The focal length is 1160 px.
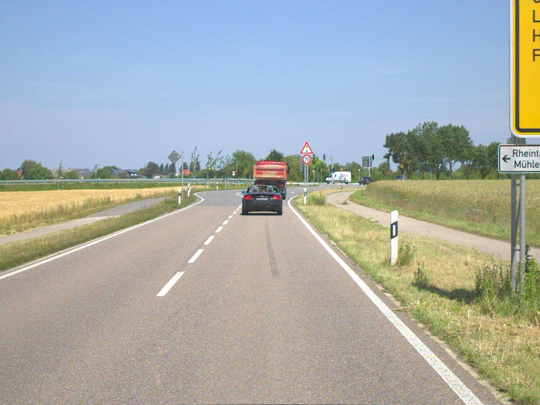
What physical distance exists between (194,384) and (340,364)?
1508 millimetres

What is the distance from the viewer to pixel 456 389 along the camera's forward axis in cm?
848

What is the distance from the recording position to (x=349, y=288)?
1658cm

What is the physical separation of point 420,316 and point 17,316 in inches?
181

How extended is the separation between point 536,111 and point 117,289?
21.5 feet

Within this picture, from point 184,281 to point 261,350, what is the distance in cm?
717

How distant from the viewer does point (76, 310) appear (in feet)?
44.9

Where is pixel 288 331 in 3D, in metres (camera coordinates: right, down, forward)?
(0.19, 1.30, 11.76)

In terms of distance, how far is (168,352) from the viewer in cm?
1043

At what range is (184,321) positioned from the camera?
1261cm

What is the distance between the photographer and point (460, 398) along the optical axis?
324 inches

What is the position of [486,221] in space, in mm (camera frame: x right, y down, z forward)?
(8109, 705, 43258)

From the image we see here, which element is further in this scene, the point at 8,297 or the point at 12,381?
the point at 8,297

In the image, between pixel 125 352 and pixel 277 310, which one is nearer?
pixel 125 352

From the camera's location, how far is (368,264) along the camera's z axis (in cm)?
2094

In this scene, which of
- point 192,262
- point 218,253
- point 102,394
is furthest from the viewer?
point 218,253

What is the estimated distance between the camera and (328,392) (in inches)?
333

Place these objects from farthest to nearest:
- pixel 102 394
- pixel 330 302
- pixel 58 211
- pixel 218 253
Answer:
1. pixel 58 211
2. pixel 218 253
3. pixel 330 302
4. pixel 102 394

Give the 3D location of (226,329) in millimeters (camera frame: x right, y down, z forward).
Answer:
(-448, 1304, 11954)

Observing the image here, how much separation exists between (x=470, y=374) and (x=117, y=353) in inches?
124

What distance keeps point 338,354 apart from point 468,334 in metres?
1.62

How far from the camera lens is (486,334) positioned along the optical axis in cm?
1088

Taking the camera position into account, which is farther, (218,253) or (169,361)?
(218,253)
